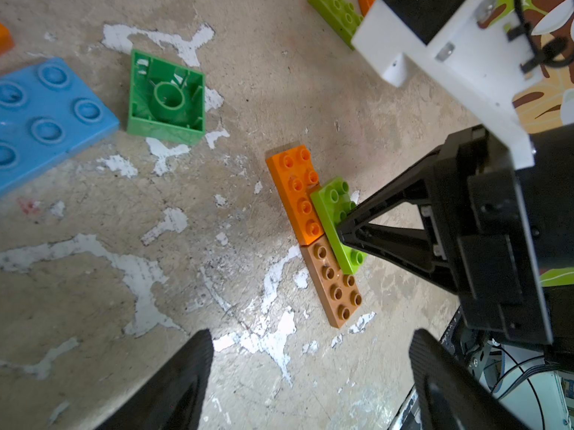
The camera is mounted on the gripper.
> What's the grasp width for the orange studded plastic brick at pixel (336, 287) (cm)? Tell me briefly.
The orange studded plastic brick at pixel (336, 287): about 3.0 cm.
> Determine the length of the orange studded plastic brick at pixel (336, 287). I need it in cm. Tell me briefly.
Roughly 6.4 cm.
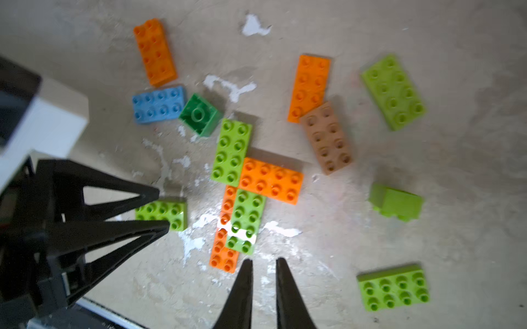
> Determine the length of the green square at pixel (387, 80). I need it in cm. Tell me briefly.
Roughly 6.2 cm.
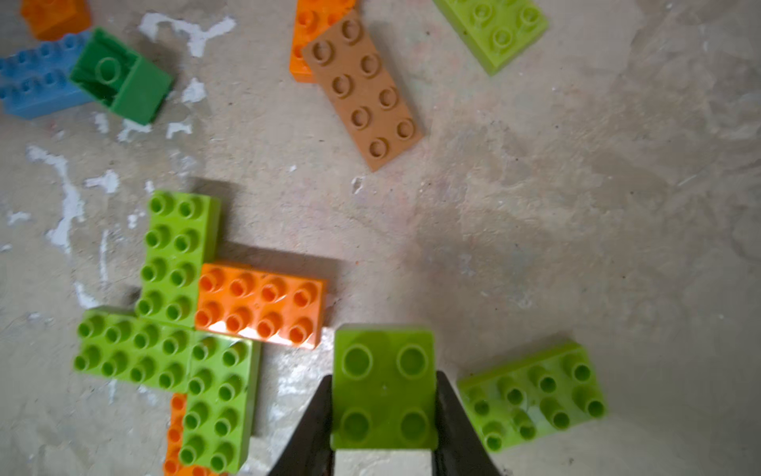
> Determine the length of the lime green square brick at pixel (130, 349). I need it in cm. Tell me briefly.
Roughly 5.8 cm.
